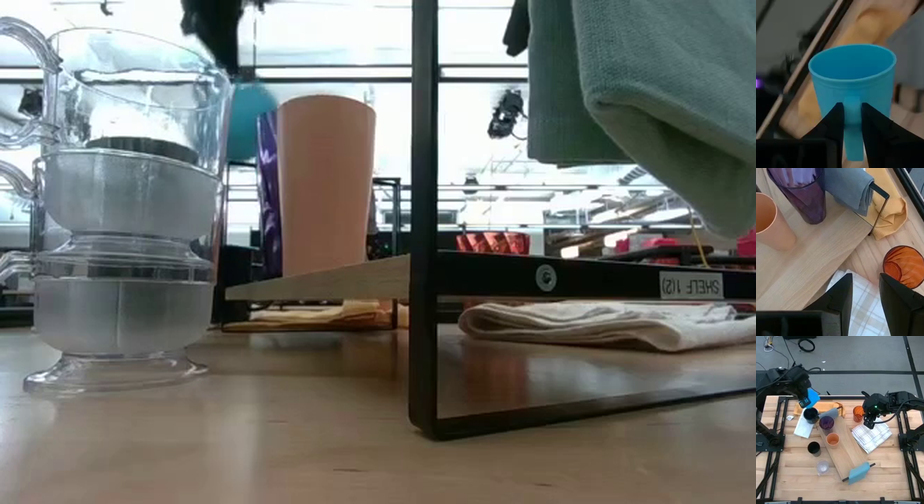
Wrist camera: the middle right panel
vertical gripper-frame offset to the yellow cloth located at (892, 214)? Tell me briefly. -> Estimate: 0.5 centimeters up.
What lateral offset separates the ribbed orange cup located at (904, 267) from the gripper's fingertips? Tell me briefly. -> Looks like 11.9 centimeters to the right.
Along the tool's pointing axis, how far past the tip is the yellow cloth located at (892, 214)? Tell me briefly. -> Close to 35.1 centimeters.
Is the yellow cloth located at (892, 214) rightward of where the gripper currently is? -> Yes
